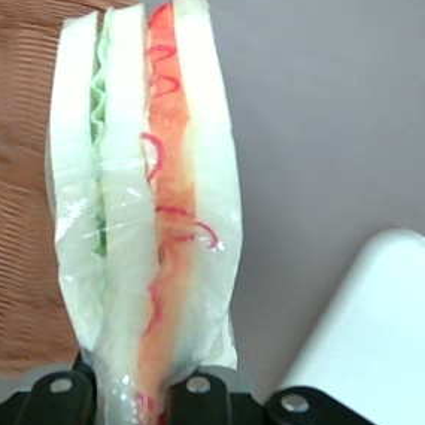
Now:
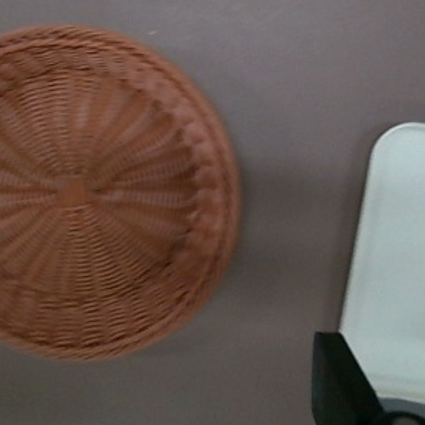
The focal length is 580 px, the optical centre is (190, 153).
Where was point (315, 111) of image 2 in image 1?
[326, 184]
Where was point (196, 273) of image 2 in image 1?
hidden
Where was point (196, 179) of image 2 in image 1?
hidden
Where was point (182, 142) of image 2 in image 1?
hidden
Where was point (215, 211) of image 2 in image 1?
hidden
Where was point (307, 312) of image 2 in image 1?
hidden
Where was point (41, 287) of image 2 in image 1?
out of view
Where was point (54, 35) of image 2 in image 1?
out of view
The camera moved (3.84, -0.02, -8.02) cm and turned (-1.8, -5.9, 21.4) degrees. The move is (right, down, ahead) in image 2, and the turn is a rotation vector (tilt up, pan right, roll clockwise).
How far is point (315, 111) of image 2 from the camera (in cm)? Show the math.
Match in image 1: (326, 184)
Lens distortion: small
Corrected for the turn = (326, 184) rotated by (1.8, 5.9, -21.4) degrees = (388, 102)
Parallax in x = 388 - 315 = 73 px
Pixels from centre = 388 - 190 = 198 px
Depth = (focal length × move right - pixels from centre × move ahead) / parallax = (580 × 3.84 - 198 × (-8.02)) / 73 = (2227.2 - (-1587.96)) / 73 = 3815.16 / 73 = 52.3 cm
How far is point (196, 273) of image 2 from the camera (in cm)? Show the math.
Match in image 1: hidden, so can't triangulate
Depth by eye ≈ 50.6 cm
